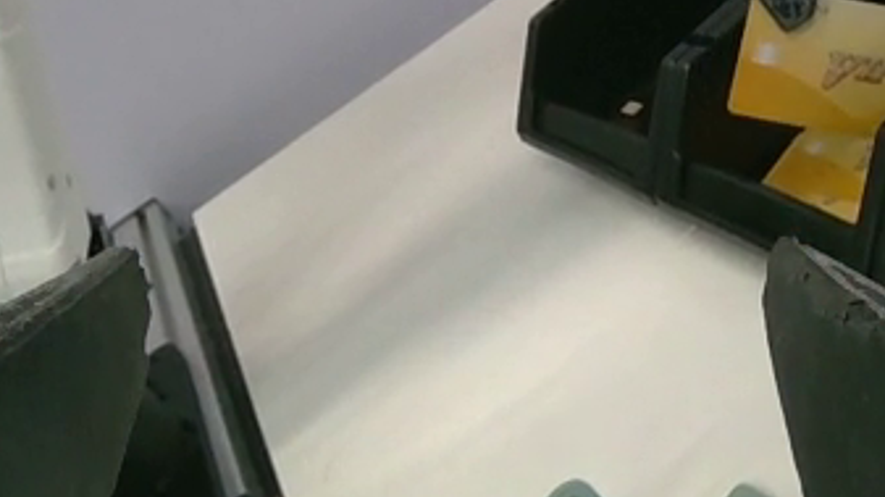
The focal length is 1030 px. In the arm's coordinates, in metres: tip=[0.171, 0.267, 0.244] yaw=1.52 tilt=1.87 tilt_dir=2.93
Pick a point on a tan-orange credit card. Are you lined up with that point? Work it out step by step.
Tan-orange credit card: pixel (839, 74)
Going straight down, the gripper lands: below the image
Offset right in the image ≈ 0.091 m
Offset up in the image ≈ 0.247 m
Image right, in the arm's axes = (cos(yaw), sin(yaw)) = (cos(1.52), sin(1.52)) = (0.051, 0.999)
Image up, in the arm's axes = (-sin(yaw), cos(yaw)) = (-0.999, 0.051)
Move = offset right * image right + offset up * image up = 0.091 * (0.051, 0.999) + 0.247 * (-0.999, 0.051) = (-0.242, 0.104) m
Goal = tip + move = (0.171, 0.267) + (-0.242, 0.104) = (-0.071, 0.371) m
Length of the move = sqrt((-0.242)^2 + 0.104^2) = 0.263 m
Lined up (within 0.02 m)? 0.263 >= 0.02, so no
